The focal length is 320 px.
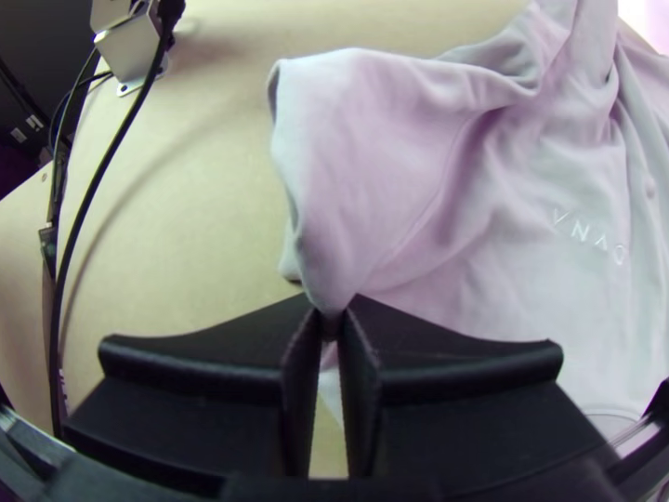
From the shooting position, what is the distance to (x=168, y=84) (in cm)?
21.2

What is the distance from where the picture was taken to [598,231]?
13.1 centimetres

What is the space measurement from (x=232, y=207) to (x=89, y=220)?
0.113 metres

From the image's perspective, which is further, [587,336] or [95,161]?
[95,161]

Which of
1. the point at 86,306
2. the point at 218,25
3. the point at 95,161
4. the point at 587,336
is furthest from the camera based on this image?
the point at 218,25

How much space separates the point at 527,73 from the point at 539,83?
0.010 meters

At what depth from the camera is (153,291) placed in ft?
0.494

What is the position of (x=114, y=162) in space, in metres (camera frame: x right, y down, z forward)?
(-0.161, -0.060, 0.187)

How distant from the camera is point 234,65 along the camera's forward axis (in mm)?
211

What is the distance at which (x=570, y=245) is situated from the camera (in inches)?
5.20

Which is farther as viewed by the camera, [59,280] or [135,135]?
[135,135]

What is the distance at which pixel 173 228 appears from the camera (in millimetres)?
163

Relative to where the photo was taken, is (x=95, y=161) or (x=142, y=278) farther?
(x=95, y=161)

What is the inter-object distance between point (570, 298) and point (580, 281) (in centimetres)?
1.2

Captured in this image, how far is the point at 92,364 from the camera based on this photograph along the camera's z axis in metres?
0.137

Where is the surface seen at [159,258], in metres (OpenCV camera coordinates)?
(-0.096, 0.007, 0.157)

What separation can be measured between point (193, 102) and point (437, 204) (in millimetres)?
183

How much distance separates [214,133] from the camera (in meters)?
0.185

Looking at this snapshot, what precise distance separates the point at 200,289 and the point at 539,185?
7.27 inches

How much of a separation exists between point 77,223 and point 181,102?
120mm

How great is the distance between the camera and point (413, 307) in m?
0.132

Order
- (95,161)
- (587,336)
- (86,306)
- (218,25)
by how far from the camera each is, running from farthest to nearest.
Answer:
(218,25) > (95,161) > (86,306) > (587,336)

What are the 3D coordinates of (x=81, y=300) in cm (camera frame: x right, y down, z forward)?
(-15.6, 3.7, 15.1)
